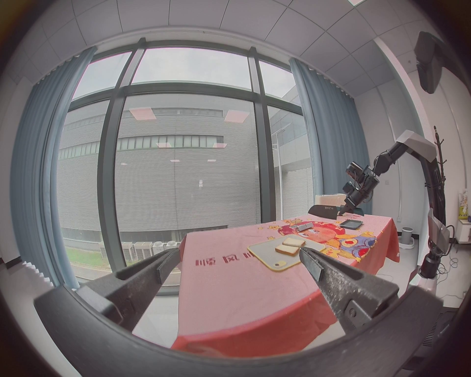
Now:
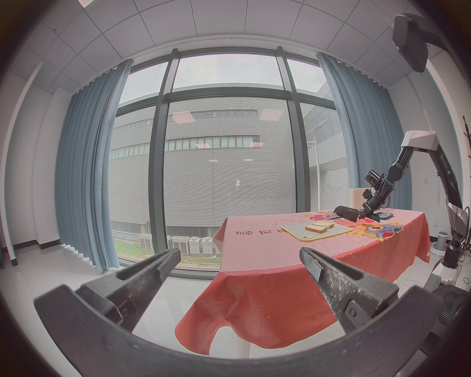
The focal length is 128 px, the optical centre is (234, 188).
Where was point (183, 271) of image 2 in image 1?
hidden
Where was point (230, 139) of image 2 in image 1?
[193, 139]
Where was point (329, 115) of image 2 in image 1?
[293, 120]
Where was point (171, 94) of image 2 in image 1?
[129, 88]
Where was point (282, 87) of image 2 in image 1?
[251, 89]
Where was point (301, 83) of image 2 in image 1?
[268, 86]
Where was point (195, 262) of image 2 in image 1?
hidden
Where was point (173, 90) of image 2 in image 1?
[132, 83]
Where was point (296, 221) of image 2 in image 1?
[264, 237]
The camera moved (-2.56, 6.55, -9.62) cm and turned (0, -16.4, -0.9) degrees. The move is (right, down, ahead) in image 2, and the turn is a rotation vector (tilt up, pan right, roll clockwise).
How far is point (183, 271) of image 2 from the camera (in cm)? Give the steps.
Match in image 1: hidden, so can't triangulate
Estimated depth ≈ 119.1 cm
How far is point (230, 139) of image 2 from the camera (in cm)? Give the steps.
Match in image 1: (193, 139)
Lens distortion: small
With the camera's turn undone = (193, 139) rotated by (0, 16.4, 0.9) degrees = (232, 141)
Disparity in x = 232 − 230 = 2 px, too small to triangulate
Estimated depth ≈ 124.8 cm
